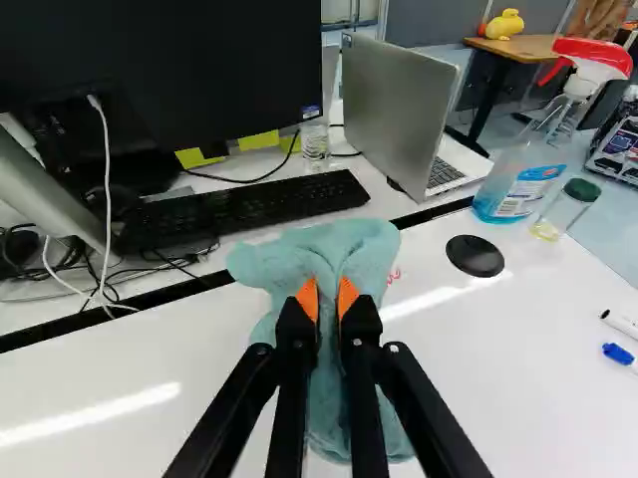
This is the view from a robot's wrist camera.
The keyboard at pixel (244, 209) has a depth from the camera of 0.433 meters.
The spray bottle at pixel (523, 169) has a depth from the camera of 0.358 meters.
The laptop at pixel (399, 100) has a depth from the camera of 0.406 meters.
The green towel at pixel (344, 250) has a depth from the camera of 0.178 meters.
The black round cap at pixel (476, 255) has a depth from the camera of 0.396 meters.
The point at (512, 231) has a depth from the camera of 0.432 meters.
